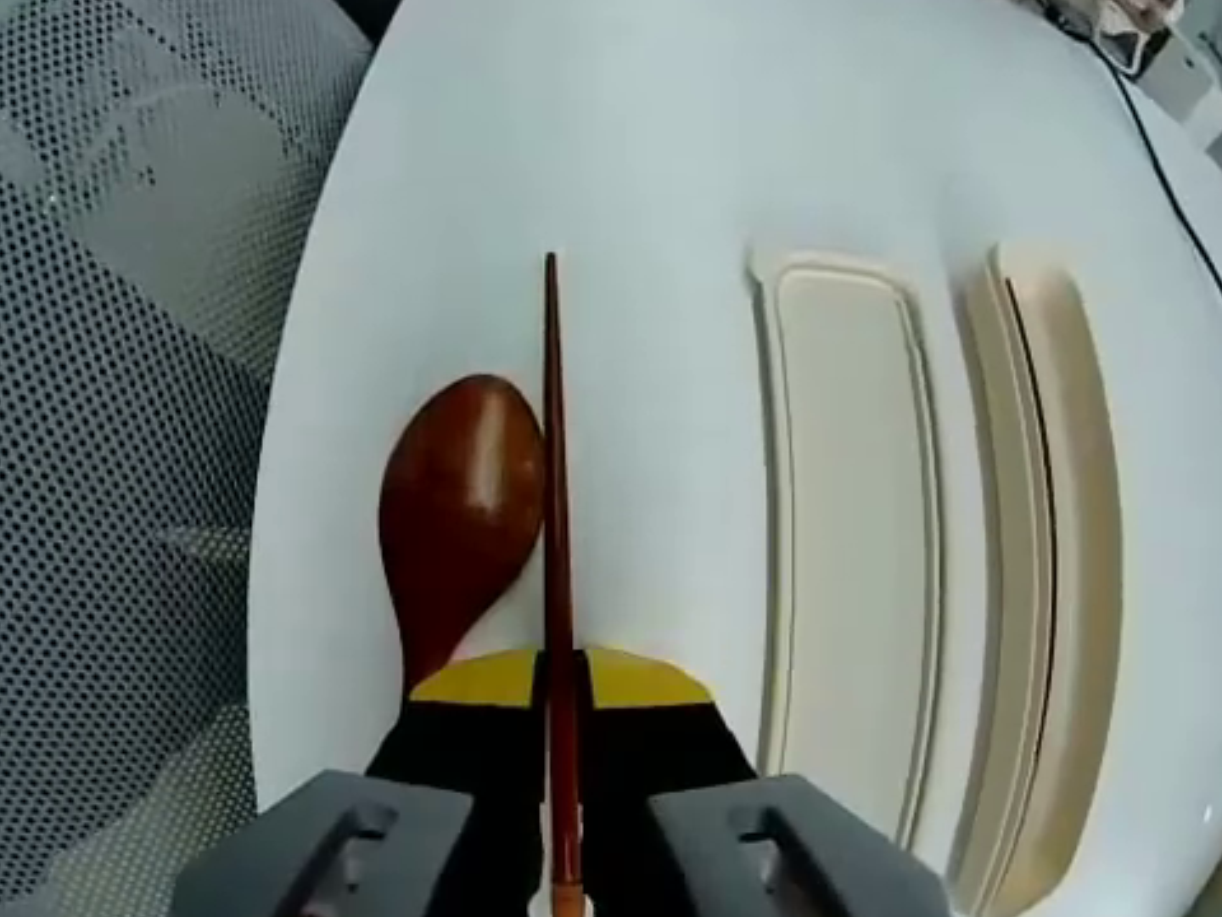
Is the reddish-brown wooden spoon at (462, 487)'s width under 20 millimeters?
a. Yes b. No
b
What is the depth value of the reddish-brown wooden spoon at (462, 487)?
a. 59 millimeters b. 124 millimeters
b
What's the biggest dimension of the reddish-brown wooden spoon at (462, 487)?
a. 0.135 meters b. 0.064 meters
b
